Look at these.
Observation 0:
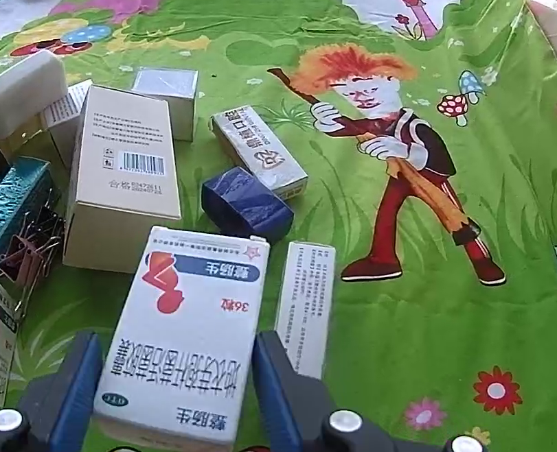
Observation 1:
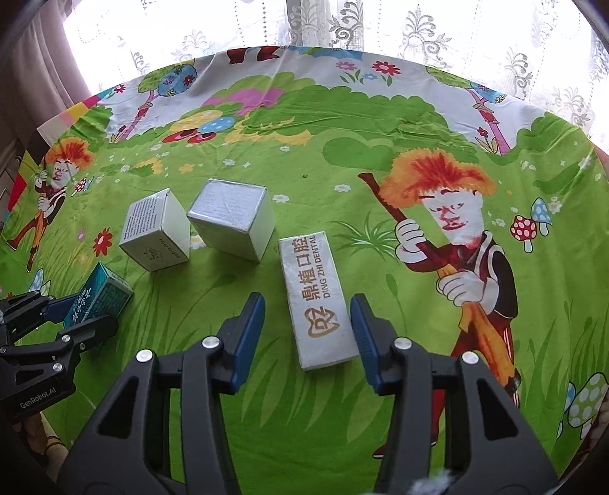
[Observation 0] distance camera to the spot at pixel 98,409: 9.8 centimeters
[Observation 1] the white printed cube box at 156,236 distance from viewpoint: 12.8 centimeters
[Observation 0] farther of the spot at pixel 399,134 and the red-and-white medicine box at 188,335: the spot at pixel 399,134
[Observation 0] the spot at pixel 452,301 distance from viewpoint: 23.9 centimeters
